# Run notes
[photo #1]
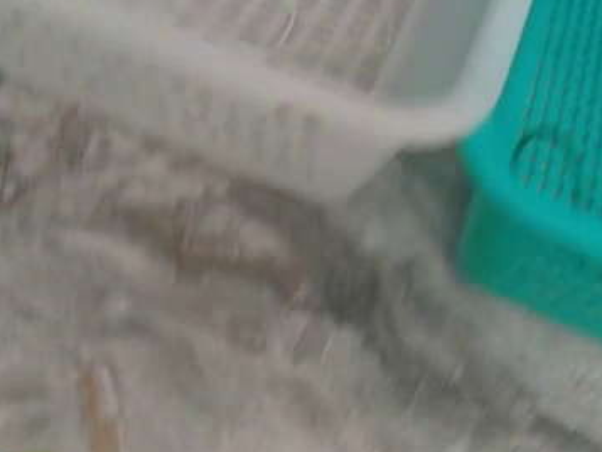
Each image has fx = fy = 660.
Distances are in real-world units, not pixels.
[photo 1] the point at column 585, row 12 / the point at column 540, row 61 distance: 7.1cm
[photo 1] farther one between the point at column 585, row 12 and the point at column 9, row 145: the point at column 585, row 12
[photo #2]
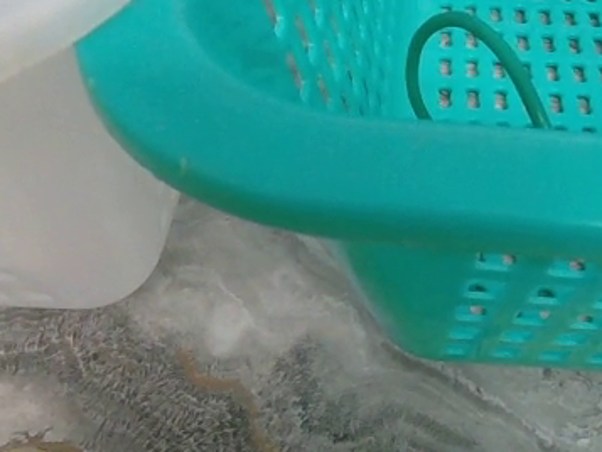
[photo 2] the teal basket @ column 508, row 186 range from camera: 5.8cm
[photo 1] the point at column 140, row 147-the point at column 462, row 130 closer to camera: the point at column 462, row 130
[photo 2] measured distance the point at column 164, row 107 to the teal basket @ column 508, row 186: 3.4cm
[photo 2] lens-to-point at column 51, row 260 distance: 13.9cm
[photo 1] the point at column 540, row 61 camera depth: 38.6cm
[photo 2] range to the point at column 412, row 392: 15.5cm
